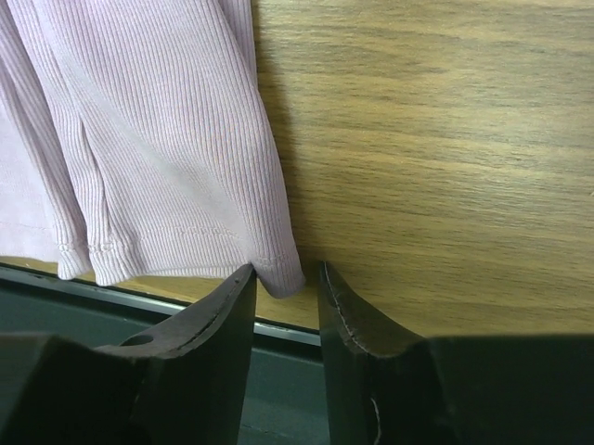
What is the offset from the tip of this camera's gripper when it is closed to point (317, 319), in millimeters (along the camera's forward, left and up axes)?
(15, -14, -23)

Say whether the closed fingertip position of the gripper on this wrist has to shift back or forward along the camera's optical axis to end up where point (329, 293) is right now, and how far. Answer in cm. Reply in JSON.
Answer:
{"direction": "back", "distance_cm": 4.2}

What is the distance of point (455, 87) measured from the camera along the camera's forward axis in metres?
0.11

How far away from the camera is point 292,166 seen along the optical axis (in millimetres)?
133

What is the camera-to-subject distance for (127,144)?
5.21 inches

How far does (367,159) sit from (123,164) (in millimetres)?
89

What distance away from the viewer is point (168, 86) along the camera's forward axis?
0.12 meters

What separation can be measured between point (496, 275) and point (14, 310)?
260mm

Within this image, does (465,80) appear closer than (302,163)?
Yes

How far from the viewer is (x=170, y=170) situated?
0.13 m

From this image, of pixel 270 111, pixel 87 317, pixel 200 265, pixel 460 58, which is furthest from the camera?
pixel 87 317

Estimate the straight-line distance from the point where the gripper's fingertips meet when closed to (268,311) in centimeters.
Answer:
3.0

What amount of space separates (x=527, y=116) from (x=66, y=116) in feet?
0.50

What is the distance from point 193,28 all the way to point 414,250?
10.5 cm

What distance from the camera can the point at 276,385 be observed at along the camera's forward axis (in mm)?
192

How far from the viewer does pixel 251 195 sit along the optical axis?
0.407ft

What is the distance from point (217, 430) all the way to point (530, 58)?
0.408 ft

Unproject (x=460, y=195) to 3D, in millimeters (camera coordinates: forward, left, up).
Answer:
(123, -55, 10)

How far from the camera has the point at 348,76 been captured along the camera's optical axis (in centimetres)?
11.4

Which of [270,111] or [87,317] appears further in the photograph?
[87,317]

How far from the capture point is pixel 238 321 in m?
0.10

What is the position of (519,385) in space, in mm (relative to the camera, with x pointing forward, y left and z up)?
(31, -19, -14)

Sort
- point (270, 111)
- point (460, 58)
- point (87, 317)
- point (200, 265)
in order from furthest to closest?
point (87, 317)
point (200, 265)
point (270, 111)
point (460, 58)

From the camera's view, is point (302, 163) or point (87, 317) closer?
point (302, 163)

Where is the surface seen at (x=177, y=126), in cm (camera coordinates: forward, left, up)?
(11.9, 4.0, 3.2)

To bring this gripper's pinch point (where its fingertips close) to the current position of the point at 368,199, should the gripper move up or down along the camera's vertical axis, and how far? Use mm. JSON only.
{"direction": "up", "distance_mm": 28}
